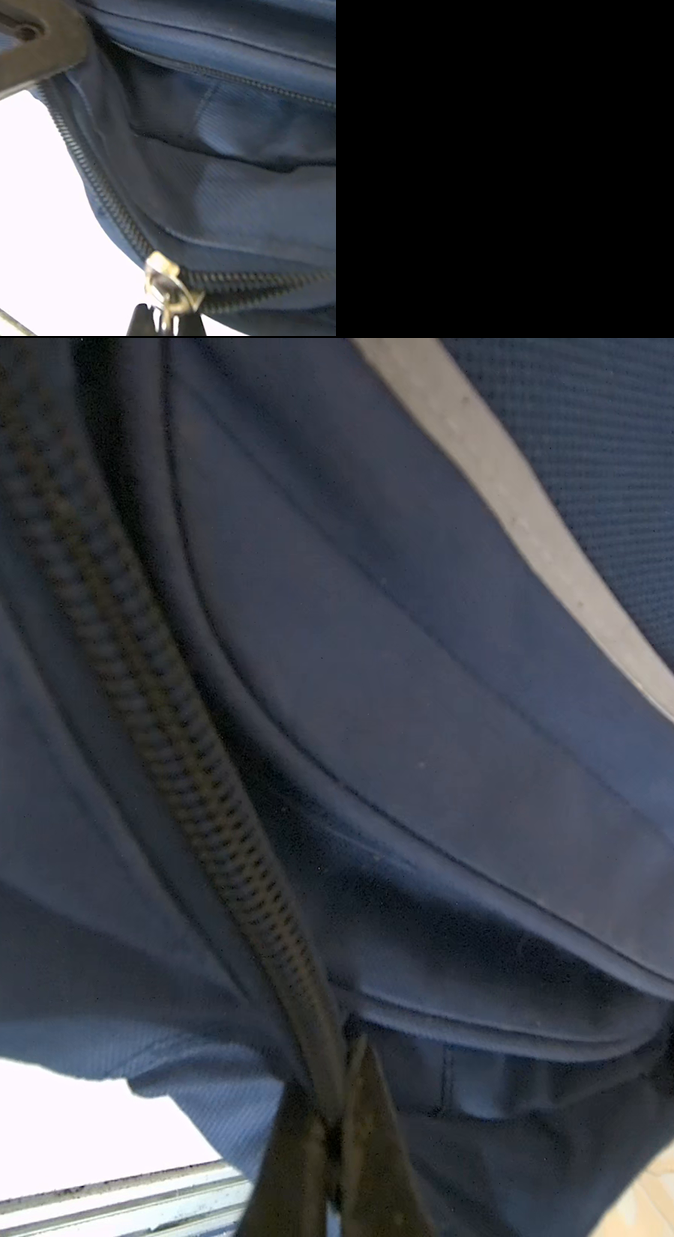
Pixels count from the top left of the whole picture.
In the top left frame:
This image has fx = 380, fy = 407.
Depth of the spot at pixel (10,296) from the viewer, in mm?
Close to 298 mm.
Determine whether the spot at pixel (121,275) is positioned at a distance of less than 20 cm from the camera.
no
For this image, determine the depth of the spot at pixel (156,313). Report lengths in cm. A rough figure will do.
It's roughly 9 cm from the lens.
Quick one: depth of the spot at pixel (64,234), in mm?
Looks like 273 mm.
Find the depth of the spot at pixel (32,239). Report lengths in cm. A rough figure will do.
It's about 28 cm away.
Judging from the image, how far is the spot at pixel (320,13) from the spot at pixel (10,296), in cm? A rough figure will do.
The distance is about 29 cm.
